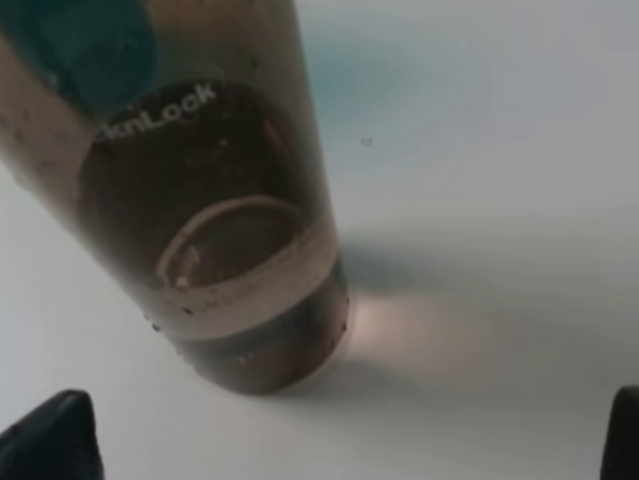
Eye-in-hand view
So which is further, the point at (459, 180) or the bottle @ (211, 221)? the point at (459, 180)
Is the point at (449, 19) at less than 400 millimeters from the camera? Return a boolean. true
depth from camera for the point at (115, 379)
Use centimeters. 22.8 centimeters
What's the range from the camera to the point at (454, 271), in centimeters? 23.6 centimeters
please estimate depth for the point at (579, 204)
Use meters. 0.244 meters
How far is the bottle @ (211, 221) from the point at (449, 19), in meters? 0.204 meters
